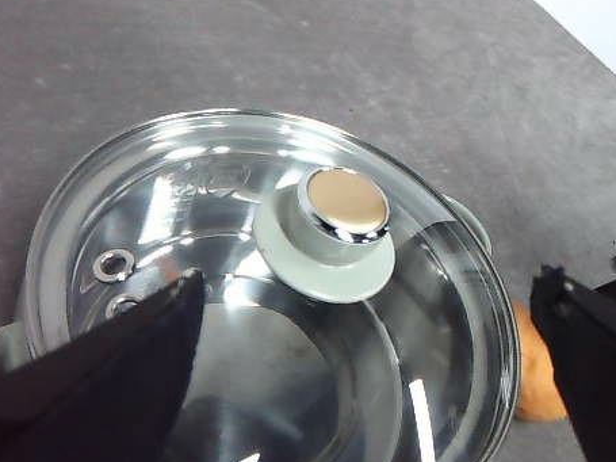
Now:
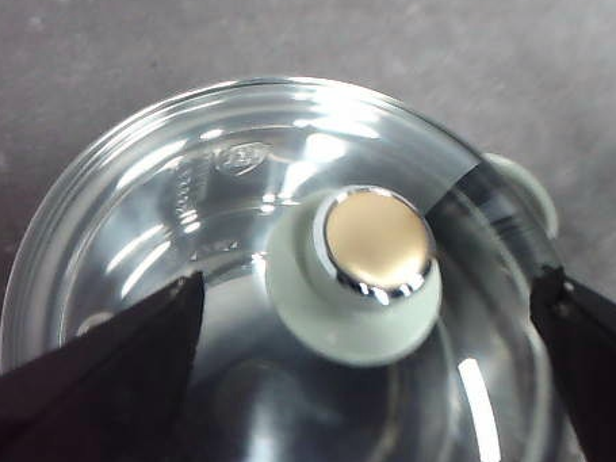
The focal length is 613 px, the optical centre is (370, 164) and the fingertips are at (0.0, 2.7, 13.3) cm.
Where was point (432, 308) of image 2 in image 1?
[387, 265]
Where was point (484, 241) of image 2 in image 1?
[422, 254]
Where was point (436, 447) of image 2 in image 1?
[384, 446]
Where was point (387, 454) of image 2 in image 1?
[339, 454]
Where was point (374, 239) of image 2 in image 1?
[347, 201]
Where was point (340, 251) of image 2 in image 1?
[320, 205]
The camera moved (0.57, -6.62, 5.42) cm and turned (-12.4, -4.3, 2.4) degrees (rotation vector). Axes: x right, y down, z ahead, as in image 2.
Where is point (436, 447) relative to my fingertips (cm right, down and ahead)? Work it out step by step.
In image 1: (384, 446)
Lens distortion: small
Corrected for the turn = (384, 446) rotated by (12.4, 4.3, -2.4) degrees = (436, 297)
Disparity in y = 297 − 447 = -150 px
Pixels from centre = 297 − 164 = 133 px
Depth = (focal length × move down − pixels from centre × move ahead) / disparity = (613 × (-6.62) − 133 × 5.42) / (-150) = (-4058.06 − 720.86) / (-150) = -4778.92 / (-150) = 31.9 cm
Right of the camera = (x − centre x) × depth / focal length = (436 − 370) × 31.9 / 613 = 3.4 cm
Down from the camera = (y − centre y) × depth / focal length = (447 − 164) × 31.9 / 613 = 14.7 cm
Offset = (right, down, depth) − fingertips = (3.4, 14.7, 31.9) − (0.0, 2.7, 13.3) = (3.4, 12.0, 18.6) cm
Is that point where the fingertips would close? no
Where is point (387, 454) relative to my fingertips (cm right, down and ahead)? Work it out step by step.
In image 1: (339, 454)
Lens distortion: small
Corrected for the turn = (339, 454) rotated by (12.4, 4.3, -2.4) degrees = (394, 305)
Disparity in y = 305 − 454 = -149 px
Pixels from centre = 305 − 164 = 141 px
Depth = (focal length × move down − pixels from centre × move ahead) / disparity = (613 × (-6.62) − 141 × 5.42) / (-149) = (-4058.06 − 764.22) / (-149) = -4822.28 / (-149) = 32.4 cm
Right of the camera = (x − centre x) × depth / focal length = (387 − 370) × 32.4 / 613 = 0.9 cm
Down from the camera = (y − centre y) × depth / focal length = (454 − 164) × 32.4 / 613 = 15.3 cm
Offset = (right, down, depth) − fingertips = (0.9, 15.3, 32.4) − (0.0, 2.7, 13.3) = (0.9, 12.6, 19.1) cm
Is that point where the fingertips would close? no
